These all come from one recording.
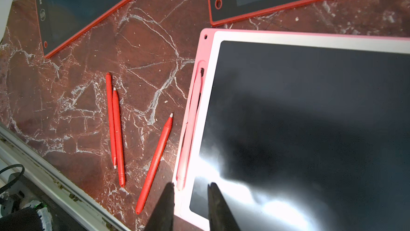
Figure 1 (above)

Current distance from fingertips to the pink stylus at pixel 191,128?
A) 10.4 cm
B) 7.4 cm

B

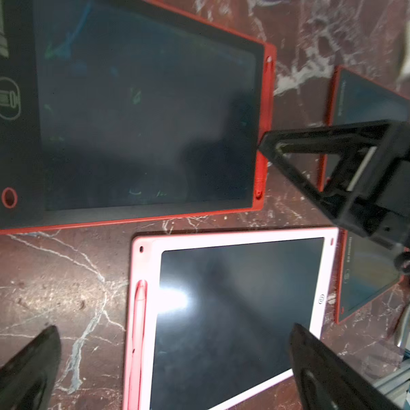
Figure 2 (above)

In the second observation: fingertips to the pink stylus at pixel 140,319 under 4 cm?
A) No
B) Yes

A

